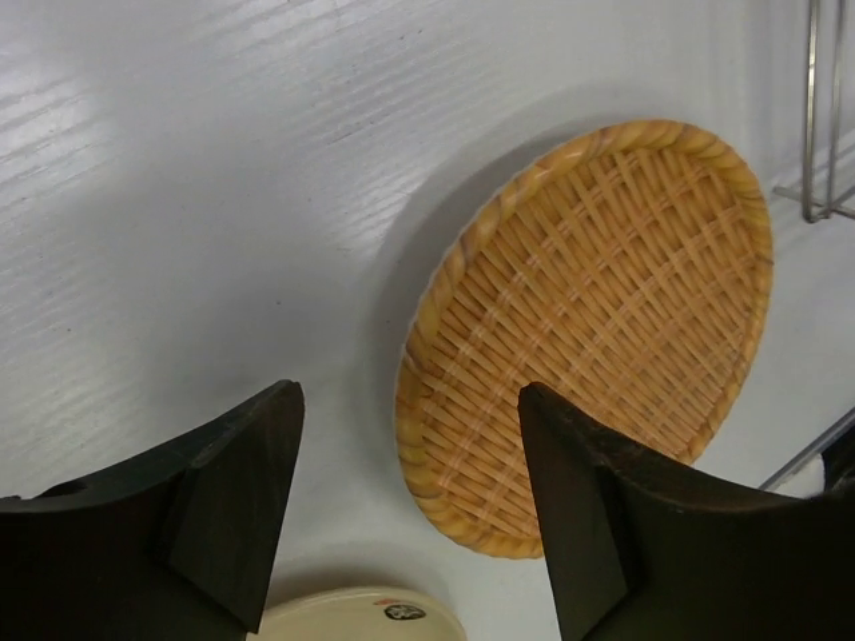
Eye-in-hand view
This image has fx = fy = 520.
1. fingertips to the wicker plate seen at (609, 281) under 2 inches?
Nope.
